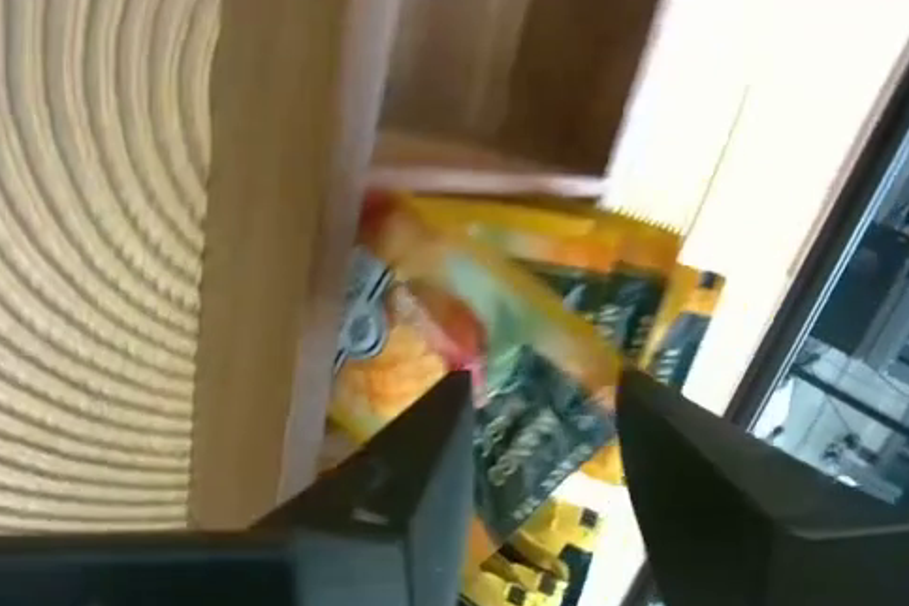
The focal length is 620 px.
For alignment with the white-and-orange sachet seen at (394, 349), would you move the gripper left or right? Left.
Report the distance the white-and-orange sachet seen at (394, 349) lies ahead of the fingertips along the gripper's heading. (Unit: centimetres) 1.0 centimetres.
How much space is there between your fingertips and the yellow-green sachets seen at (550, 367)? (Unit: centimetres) 0.7 centimetres.
